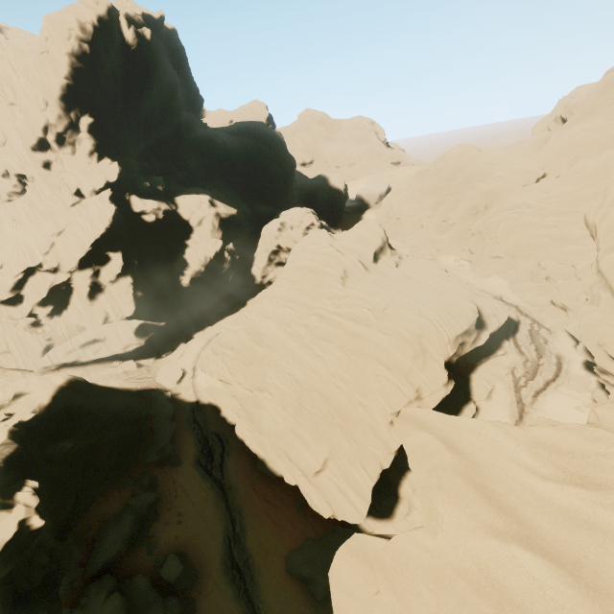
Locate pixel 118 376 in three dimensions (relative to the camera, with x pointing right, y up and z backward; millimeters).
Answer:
(-24351, -8985, -39656)

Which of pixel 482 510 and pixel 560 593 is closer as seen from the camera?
pixel 560 593

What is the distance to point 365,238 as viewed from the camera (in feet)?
124

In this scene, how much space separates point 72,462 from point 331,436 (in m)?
18.1

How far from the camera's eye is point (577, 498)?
479cm

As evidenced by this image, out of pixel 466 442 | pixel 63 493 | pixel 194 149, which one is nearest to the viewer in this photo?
pixel 466 442

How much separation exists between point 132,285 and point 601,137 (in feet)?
215

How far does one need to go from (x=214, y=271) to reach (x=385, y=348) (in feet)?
112

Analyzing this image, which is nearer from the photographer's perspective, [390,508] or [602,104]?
[390,508]

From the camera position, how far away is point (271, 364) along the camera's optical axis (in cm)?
2833

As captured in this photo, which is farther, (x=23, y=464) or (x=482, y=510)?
(x=23, y=464)

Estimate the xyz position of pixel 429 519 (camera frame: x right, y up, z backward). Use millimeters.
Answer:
(2719, -4724, -6824)

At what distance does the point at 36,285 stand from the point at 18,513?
3702cm

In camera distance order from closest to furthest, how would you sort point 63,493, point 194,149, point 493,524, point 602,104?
point 493,524, point 63,493, point 602,104, point 194,149

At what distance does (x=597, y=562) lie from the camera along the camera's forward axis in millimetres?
4273

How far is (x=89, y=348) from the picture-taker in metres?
39.6

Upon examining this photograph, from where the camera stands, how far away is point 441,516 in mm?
6070

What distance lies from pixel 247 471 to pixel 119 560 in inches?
426

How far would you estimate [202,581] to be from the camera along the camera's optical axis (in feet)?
75.2

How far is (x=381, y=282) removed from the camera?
32906 millimetres

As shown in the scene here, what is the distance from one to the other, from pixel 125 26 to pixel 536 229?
5984 centimetres

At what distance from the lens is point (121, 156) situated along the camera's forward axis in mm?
45062

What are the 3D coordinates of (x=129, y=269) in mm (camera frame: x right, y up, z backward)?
(-23747, 5084, -41188)
